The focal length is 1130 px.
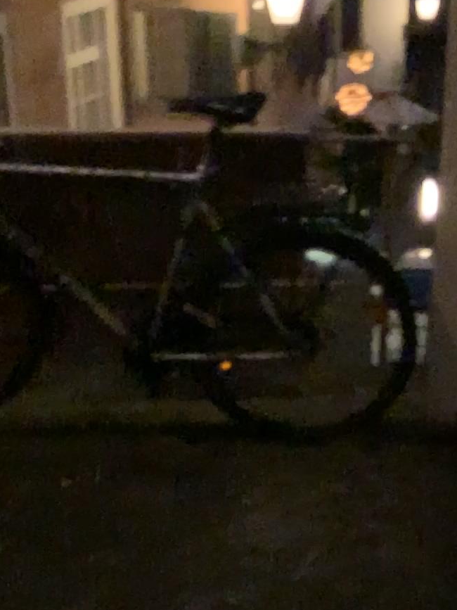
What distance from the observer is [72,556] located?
2.90 m

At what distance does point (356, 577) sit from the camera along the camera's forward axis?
277 centimetres

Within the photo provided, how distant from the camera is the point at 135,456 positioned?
3434 mm

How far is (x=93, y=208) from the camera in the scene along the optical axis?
137 inches

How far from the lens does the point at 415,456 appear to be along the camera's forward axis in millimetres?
3379

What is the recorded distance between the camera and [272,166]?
11.3ft

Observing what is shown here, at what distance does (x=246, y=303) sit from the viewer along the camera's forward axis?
11.3 ft

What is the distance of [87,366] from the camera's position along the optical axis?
3712mm
